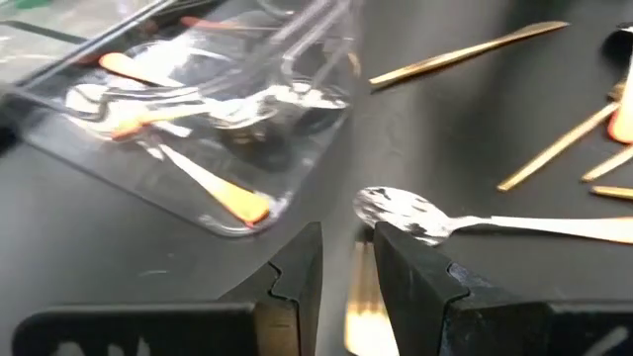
Is the spoon bowl at [396, 210] located within 2 inches of the gripper's pointing line? Yes or no? yes
The gold strip at [361, 301] is the goal: which vertical direction on screen gets the spoon bowl at [396, 210] there? down
Would the fingertips stop short of being level with the gold strip at [361, 301] if the gripper moved 0.5 inches the way it points? Yes or no? yes
